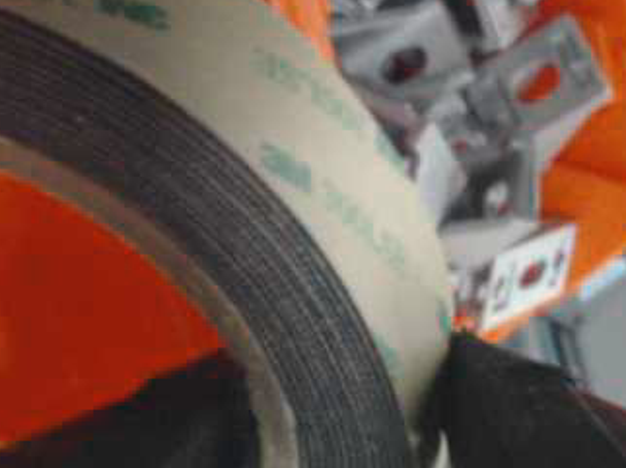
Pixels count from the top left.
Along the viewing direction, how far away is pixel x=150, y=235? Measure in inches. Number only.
5.1
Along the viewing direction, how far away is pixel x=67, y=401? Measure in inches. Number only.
7.2
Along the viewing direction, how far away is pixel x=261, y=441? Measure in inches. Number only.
5.6
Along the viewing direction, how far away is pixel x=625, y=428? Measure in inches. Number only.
4.6
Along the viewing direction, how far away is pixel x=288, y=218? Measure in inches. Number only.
5.0
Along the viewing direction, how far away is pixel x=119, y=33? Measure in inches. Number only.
4.9
